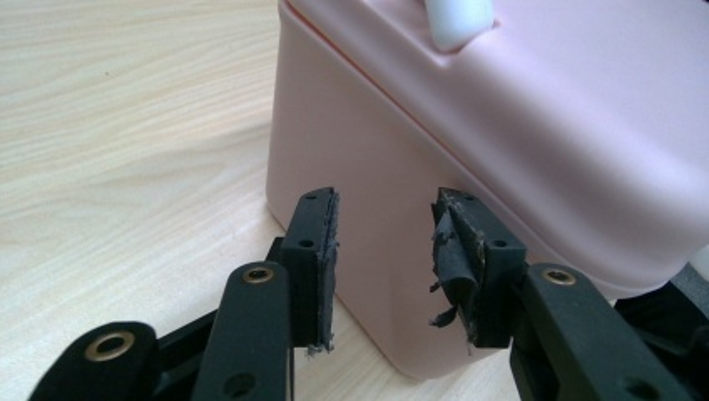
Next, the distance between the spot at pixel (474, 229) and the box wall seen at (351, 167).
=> It comes to 2.7 inches.
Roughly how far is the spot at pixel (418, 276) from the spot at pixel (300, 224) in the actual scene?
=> The distance is about 2.6 inches.
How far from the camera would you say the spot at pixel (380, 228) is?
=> The spot at pixel (380, 228) sits about 5.7 inches away.
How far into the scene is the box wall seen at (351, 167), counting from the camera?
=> Around 5.5 inches.
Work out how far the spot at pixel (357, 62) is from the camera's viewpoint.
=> Estimated at 3.9 inches.
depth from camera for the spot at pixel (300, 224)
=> 3.4 inches.
